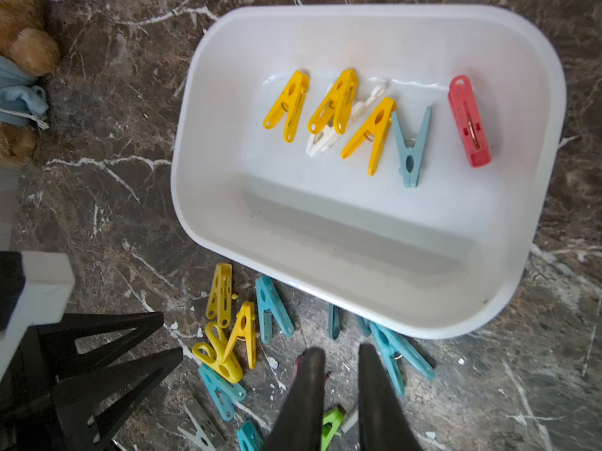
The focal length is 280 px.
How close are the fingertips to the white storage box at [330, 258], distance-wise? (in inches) 5.1
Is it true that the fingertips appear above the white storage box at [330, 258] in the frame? no
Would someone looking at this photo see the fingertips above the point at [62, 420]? yes
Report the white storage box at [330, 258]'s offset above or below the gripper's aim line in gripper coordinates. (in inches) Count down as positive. 1.9
